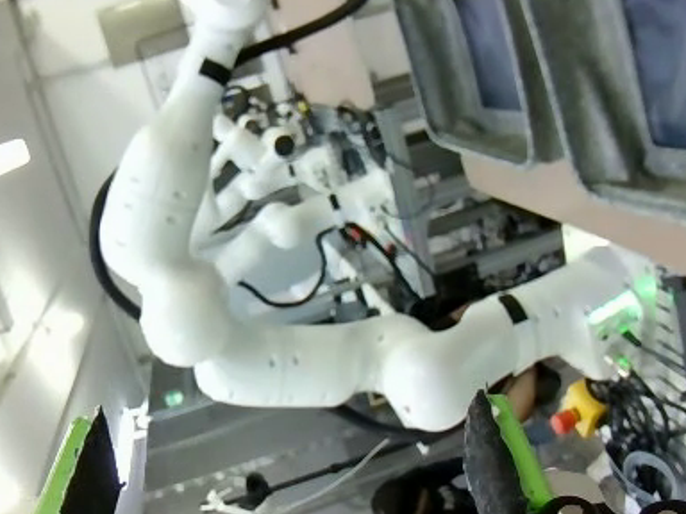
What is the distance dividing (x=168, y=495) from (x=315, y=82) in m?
3.411

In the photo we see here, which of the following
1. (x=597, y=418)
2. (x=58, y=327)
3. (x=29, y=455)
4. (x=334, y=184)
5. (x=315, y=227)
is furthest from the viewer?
(x=58, y=327)

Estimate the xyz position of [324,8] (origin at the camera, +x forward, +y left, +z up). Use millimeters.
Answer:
(1839, 41, 733)

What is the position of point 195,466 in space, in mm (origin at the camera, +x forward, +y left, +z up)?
(4651, 1074, -1583)

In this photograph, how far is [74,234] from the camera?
507.1 centimetres

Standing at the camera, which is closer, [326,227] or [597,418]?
[597,418]

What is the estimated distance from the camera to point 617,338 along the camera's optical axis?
89.8 cm

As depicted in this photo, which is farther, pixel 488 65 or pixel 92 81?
pixel 92 81

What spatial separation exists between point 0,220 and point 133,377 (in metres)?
2.193

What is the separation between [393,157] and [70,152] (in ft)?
14.609

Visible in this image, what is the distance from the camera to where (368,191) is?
1.982 m

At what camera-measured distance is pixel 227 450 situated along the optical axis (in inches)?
186.69

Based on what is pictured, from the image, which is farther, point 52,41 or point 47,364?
point 52,41

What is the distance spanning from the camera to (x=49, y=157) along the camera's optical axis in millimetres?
5050

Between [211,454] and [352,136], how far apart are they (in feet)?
11.184

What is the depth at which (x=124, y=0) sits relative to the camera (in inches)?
210.12

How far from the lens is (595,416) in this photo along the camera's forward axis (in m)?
1.054

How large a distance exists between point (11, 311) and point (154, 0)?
337.5 centimetres

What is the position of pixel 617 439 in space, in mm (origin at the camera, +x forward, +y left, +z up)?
(1027, -476, -308)

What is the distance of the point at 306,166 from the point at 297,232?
2.446 ft

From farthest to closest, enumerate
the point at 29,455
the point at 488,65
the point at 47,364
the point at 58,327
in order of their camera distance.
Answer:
the point at 58,327 → the point at 47,364 → the point at 29,455 → the point at 488,65

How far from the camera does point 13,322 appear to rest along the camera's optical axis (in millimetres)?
3242

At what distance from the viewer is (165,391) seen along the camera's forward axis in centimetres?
543.2
